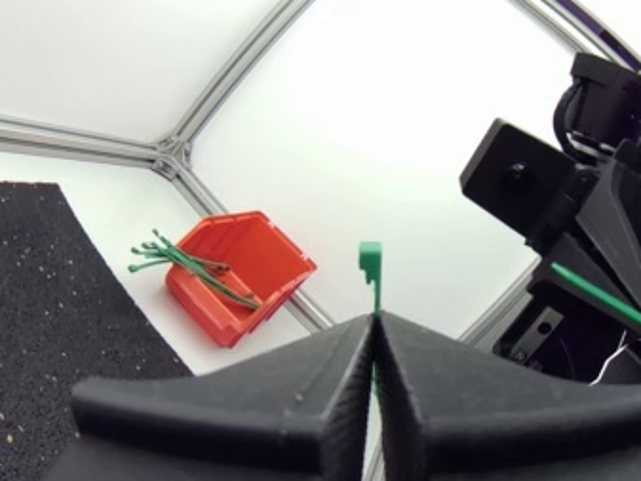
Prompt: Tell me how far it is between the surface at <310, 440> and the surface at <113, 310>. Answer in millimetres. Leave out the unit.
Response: 491

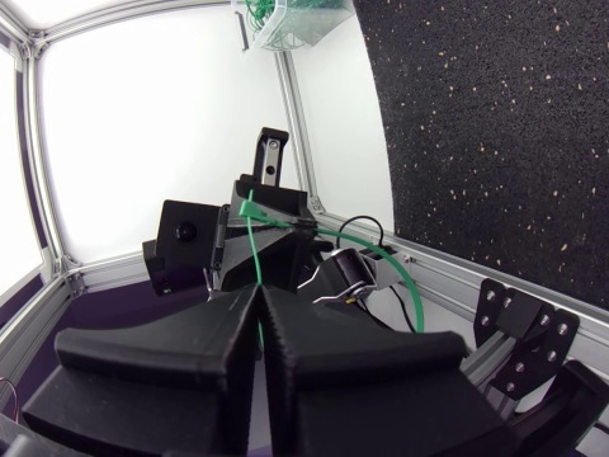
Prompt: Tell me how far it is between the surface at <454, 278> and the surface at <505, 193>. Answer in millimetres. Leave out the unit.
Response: 148

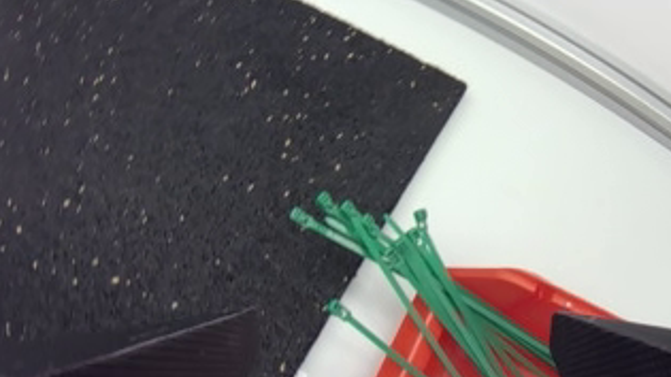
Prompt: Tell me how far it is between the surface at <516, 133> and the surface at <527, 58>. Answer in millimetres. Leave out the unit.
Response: 100

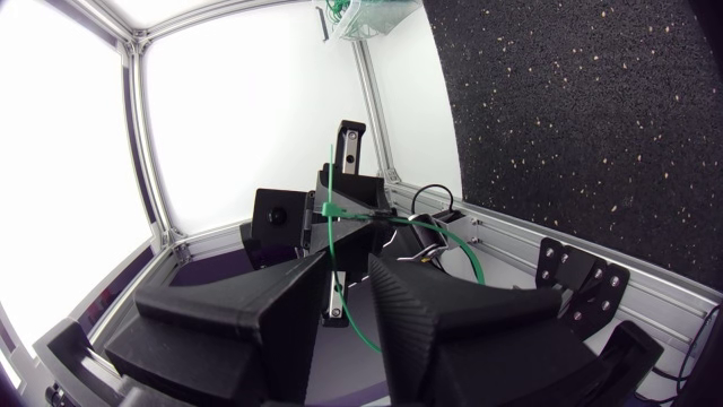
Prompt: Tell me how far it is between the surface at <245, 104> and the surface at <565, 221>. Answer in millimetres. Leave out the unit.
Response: 818

